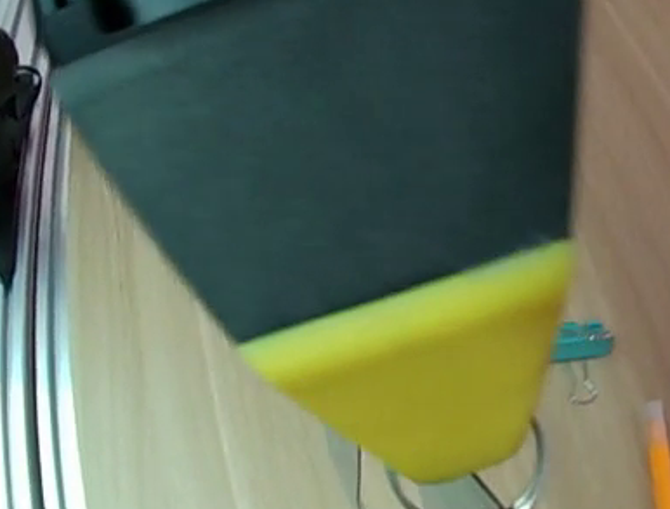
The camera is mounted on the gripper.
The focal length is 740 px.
Query: What depth does the camera see pixel 398,82 at, in inches?
Result: 2.7
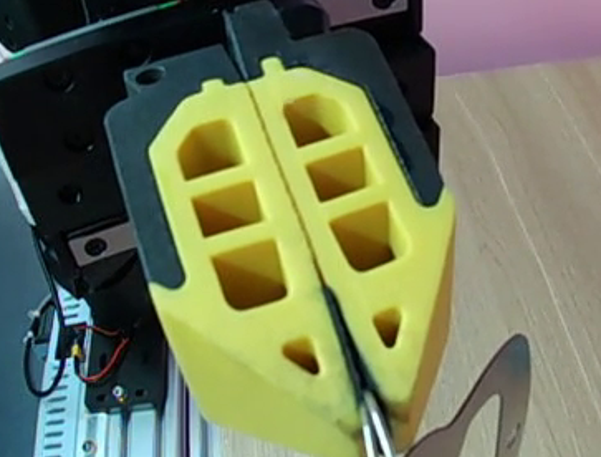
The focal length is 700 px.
Query: What depth does the camera see pixel 341,320 at, in inches?
Result: 4.0
